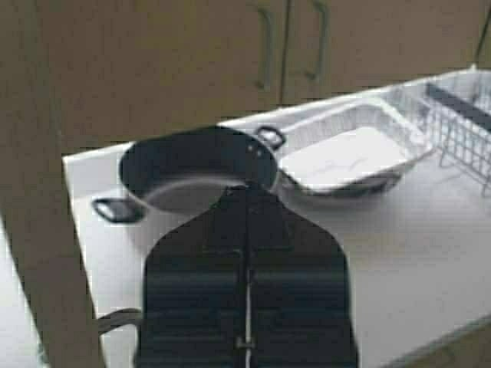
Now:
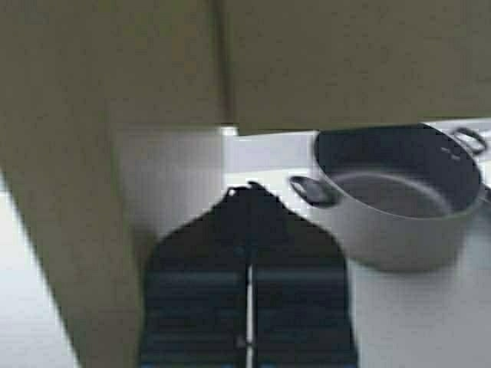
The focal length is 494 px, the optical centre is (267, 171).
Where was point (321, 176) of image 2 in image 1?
[126, 194]
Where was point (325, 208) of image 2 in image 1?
[135, 223]
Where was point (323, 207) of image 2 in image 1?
[131, 222]
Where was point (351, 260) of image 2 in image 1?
hidden
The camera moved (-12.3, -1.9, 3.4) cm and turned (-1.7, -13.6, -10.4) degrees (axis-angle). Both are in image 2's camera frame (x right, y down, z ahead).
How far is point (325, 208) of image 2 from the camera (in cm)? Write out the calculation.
In image 1: (135, 223)
Lens distortion: small
With the camera's turn undone = (135, 223) rotated by (1.7, 13.6, 10.4) degrees = (249, 193)
Shift in x = 249 − 325 = -76 px
Pixels from centre = 249 − 267 = -18 px
Depth = (focal length × move right − pixels from centre × move ahead) ÷ shift = (494 × (-12.3) − (-18) × 3.4) ÷ (-76) = (-6076.2 − (-61.2)) ÷ (-76) = -6015 ÷ (-76) = 79.1 cm
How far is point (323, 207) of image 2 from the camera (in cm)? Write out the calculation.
In image 1: (131, 222)
Lens distortion: small
With the camera's turn undone = (131, 222) rotated by (1.7, 13.6, 10.4) degrees = (246, 192)
Shift in x = 246 − 323 = -77 px
Pixels from centre = 246 − 267 = -21 px
Depth = (focal length × move right − pixels from centre × move ahead) ÷ shift = (494 × (-12.3) − (-21) × 3.4) ÷ (-77) = (-6076.2 − (-71.4)) ÷ (-77) = -6004.8 ÷ (-77) = 78.0 cm
